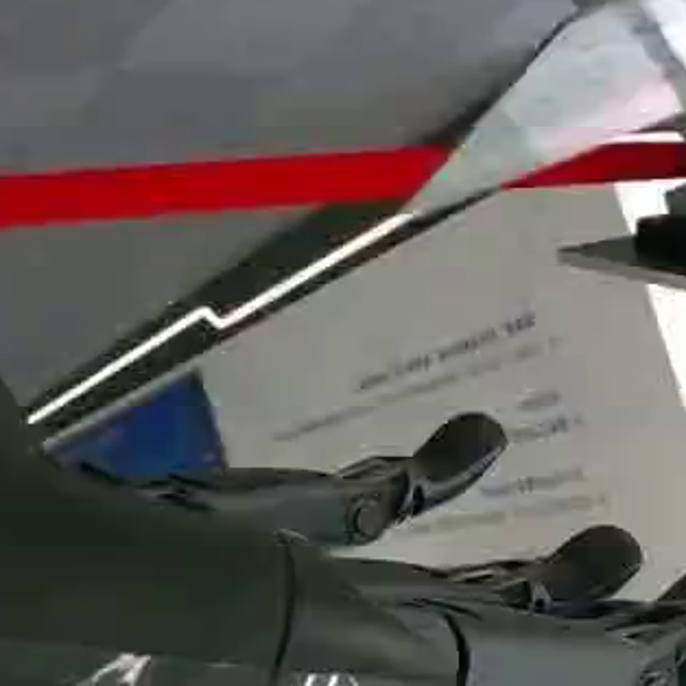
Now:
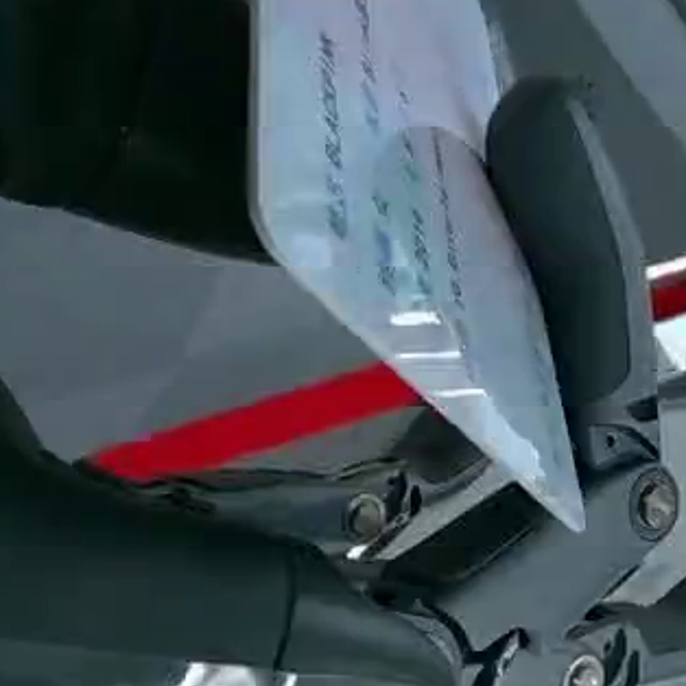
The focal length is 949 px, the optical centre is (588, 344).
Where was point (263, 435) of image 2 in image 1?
[188, 205]
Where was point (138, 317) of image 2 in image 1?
[77, 10]
